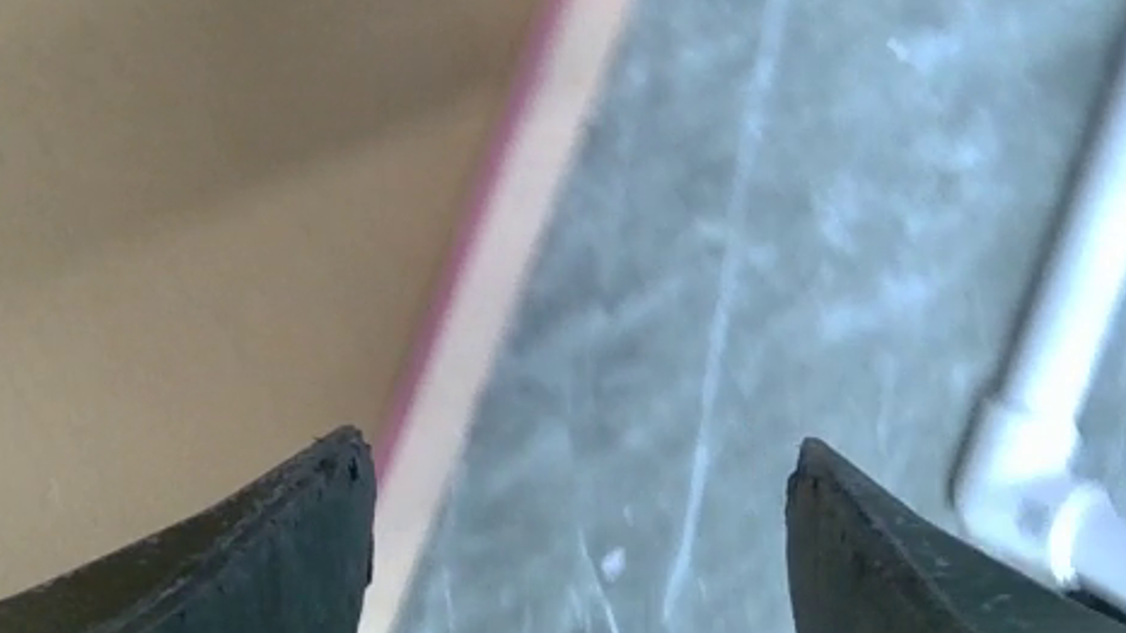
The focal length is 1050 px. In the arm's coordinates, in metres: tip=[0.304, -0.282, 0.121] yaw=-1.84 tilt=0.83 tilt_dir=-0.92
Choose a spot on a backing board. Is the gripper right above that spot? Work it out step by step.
Backing board: pixel (37, 109)
Spot straight below the gripper: (345, 309)
Offset right in the image ~ -0.056 m
Offset up in the image ~ 0.045 m
Image right, in the arm's axes = (cos(yaw), sin(yaw)) = (cos(-1.84), sin(-1.84)) = (-0.266, -0.964)
Image up, in the arm's axes = (-sin(yaw), cos(yaw)) = (0.964, -0.266)
Move = offset right * image right + offset up * image up = -0.056 * (-0.266, -0.964) + 0.045 * (0.964, -0.266) = (0.058, 0.042) m
New position = tip + move = (0.304, -0.282) + (0.058, 0.042) = (0.362, -0.240) m
Distance to move = sqrt(0.058**2 + 0.042**2) = 0.072 m
Lined up (within 0.02 m)? 0.072 >= 0.02, so no
